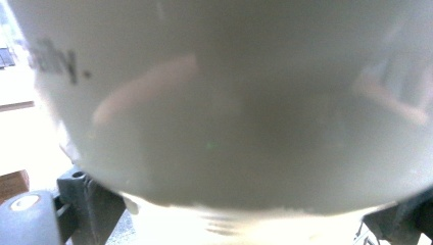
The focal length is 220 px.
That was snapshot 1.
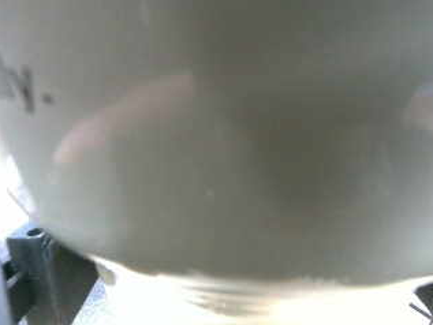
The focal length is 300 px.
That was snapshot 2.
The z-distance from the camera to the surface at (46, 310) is 78mm.
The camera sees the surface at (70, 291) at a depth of 83mm.
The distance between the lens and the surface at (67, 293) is 82mm.
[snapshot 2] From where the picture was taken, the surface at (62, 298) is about 80mm away.
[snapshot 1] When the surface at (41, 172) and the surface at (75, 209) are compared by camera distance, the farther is the surface at (41, 172).
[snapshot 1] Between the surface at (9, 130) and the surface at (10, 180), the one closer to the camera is the surface at (9, 130).
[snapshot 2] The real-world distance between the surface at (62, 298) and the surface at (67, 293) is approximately 2mm.
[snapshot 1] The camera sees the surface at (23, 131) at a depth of 1108mm.
